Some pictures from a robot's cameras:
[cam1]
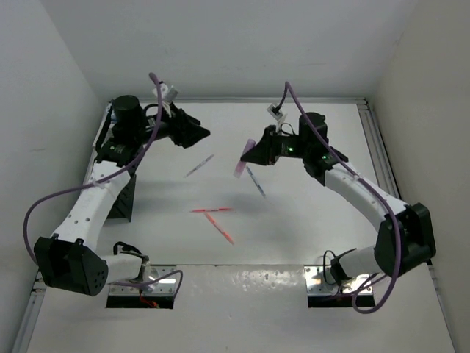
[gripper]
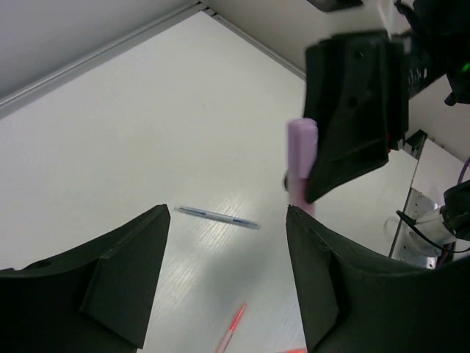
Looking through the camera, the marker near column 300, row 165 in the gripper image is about 8 inches away.
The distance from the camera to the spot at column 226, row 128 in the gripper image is 24 inches.
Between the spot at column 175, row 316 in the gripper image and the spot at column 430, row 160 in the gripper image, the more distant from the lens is the spot at column 430, row 160 in the gripper image.
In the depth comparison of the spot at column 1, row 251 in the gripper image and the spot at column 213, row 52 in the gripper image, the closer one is the spot at column 1, row 251 in the gripper image.
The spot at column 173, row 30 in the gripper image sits 28 inches from the camera.
